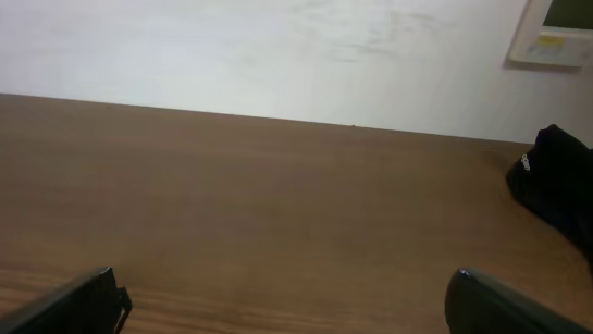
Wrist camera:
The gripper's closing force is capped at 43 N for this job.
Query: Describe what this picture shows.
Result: A mostly bare brown wooden surface in front of a white wall, with a crumpled black item at the right, part of a pale-framed dark panel at the top right, and two dark gripper fingers at the bottom.
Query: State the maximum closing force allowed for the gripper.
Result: The maximum closing force allowed is 43 N.
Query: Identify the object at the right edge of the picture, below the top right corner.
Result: It is a crumpled black, fabric-like item with a small white marking.
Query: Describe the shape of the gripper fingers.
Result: Elongated and tapered
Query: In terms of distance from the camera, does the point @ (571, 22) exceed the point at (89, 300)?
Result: yes
